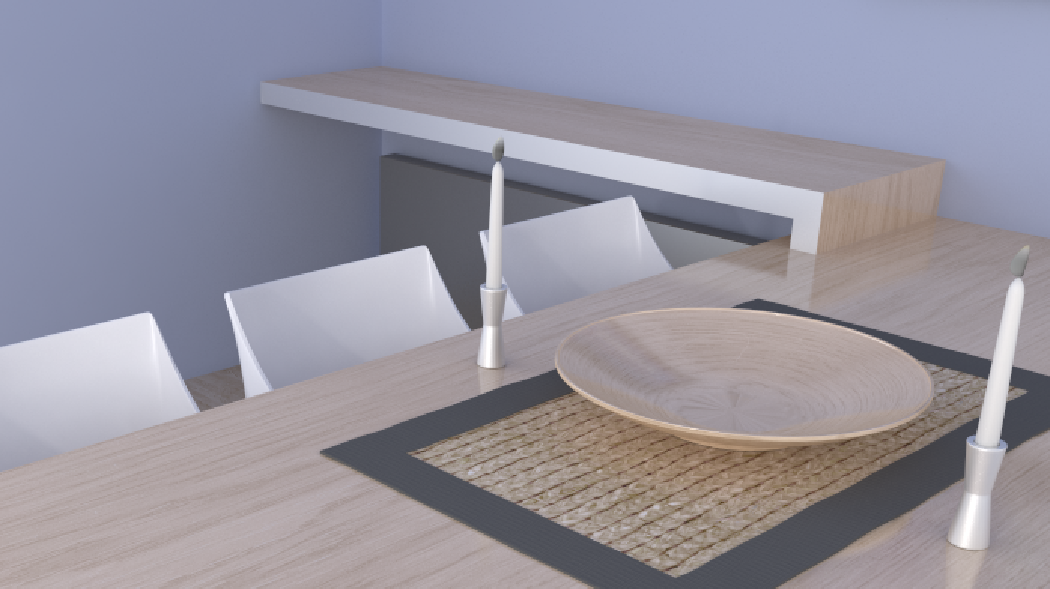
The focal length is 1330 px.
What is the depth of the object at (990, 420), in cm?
144.5
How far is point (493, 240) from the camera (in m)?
1.96
